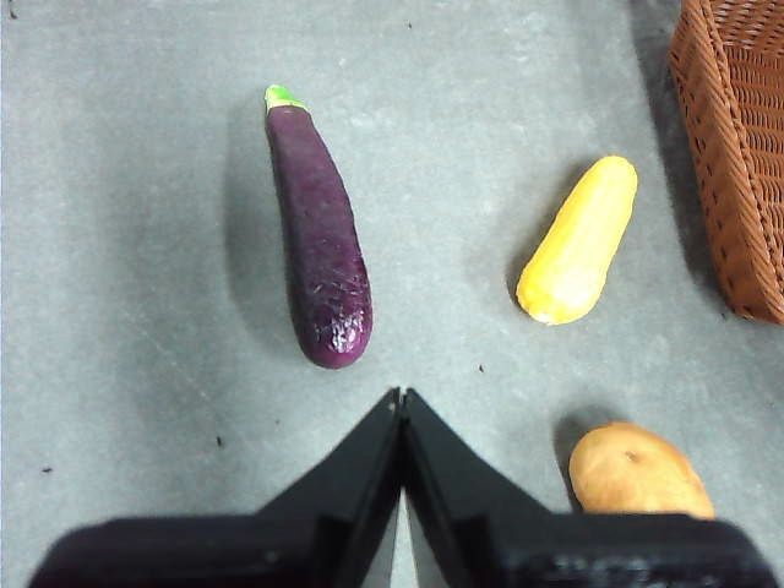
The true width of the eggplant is 38 mm.
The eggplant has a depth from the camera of 284 mm.
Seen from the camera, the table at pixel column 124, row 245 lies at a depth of 289 mm.
